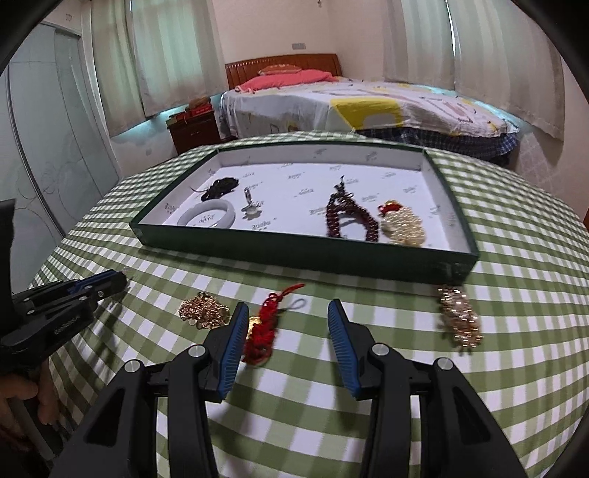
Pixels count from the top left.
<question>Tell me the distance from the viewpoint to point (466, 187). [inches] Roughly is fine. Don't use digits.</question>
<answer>Nine inches.</answer>
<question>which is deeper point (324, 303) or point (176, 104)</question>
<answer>Point (176, 104).</answer>
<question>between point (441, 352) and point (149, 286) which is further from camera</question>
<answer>Point (149, 286).</answer>
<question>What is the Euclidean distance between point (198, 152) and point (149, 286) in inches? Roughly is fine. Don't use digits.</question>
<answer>Sixteen inches.</answer>
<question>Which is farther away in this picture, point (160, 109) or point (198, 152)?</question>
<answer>Point (160, 109).</answer>
